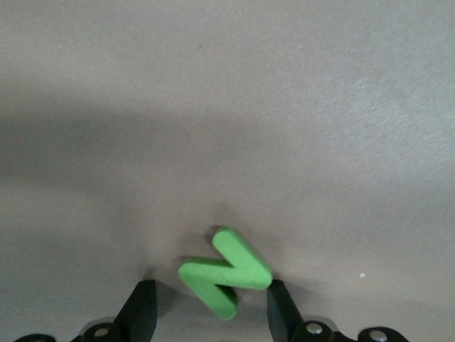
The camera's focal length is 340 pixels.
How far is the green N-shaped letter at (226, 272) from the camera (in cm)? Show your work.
Physical size ≈ 3.2 cm
Edge pixels: (199, 299), (252, 249)
Size in pixels = √((252 − 199)² + (299 − 249)²) = 73 px
Depth = focal length × physical size / size in pixels = 340 × 3.2 / 73 = 14.9 cm
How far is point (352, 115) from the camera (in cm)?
14.2
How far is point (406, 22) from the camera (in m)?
0.14
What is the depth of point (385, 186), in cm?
14.6
